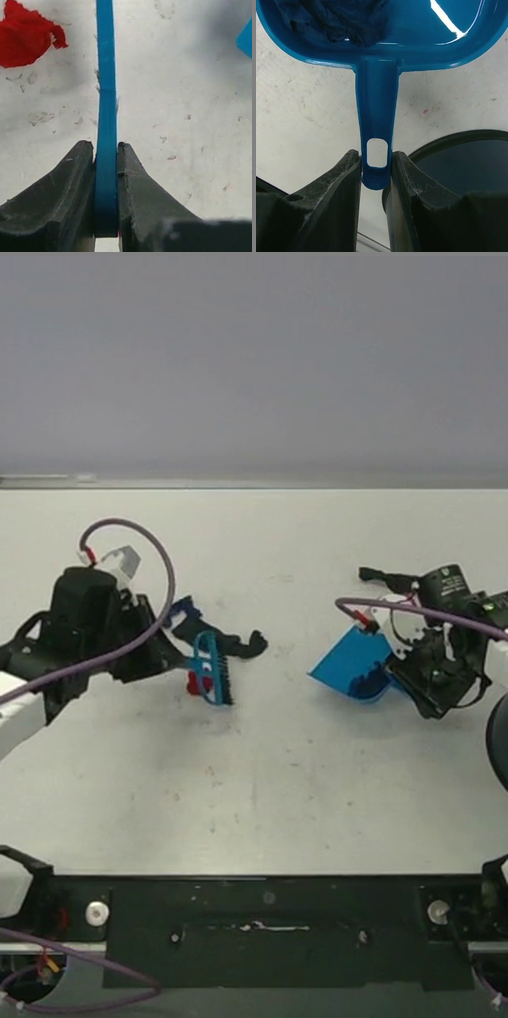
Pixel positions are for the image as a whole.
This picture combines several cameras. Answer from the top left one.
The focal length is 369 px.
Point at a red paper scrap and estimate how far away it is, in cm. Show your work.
Pixel: (25, 39)
Edge pixels: (12, 67), (41, 14)
Apparent size = √((41 − 12)² + (67 − 14)²) = 60 px
Actual size ≈ 4.4 cm
Depth = focal length × actual size / apparent size = 369 × 4.4 / 60 = 27.1 cm
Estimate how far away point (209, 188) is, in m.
0.41
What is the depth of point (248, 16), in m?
0.40
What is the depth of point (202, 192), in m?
0.41
